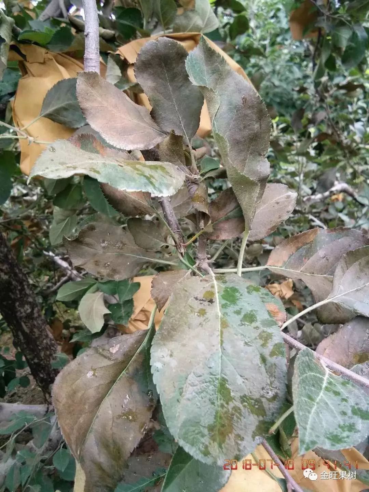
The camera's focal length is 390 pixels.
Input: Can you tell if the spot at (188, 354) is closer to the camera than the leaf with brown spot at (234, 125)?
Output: yes
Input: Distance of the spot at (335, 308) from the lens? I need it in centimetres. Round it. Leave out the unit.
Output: 18
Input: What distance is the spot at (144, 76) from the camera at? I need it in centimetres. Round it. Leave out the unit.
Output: 17
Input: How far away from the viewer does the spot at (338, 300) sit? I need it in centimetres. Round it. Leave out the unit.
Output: 18
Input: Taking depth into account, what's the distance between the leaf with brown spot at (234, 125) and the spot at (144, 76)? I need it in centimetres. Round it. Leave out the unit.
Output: 5
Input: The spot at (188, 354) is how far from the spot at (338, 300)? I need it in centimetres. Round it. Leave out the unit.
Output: 8
